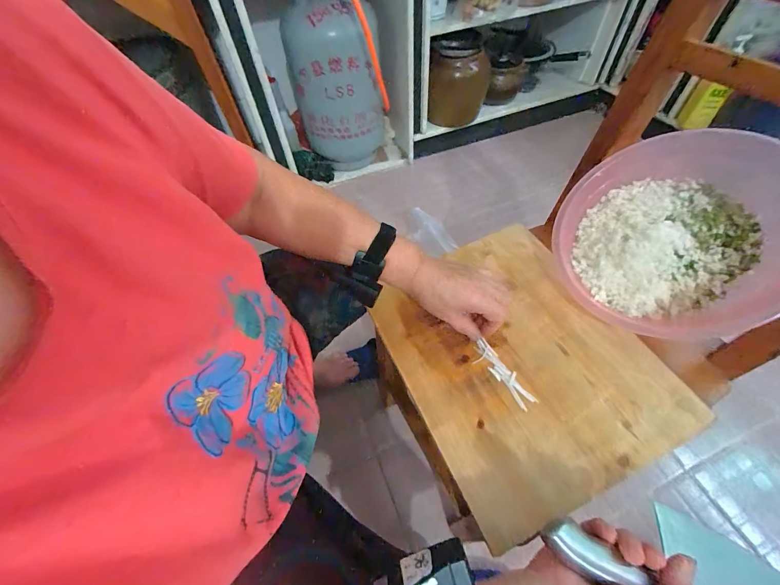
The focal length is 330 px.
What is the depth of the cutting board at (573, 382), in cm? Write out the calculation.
Edge pixels: (454, 252), (604, 490)
Actual size ≈ 37.5 cm
Size in the image = √((604 − 454)² + (490 − 252)²) = 281 px
Depth = focal length × actual size / size in the image = 330 × 37.5 / 281 = 44.0 cm
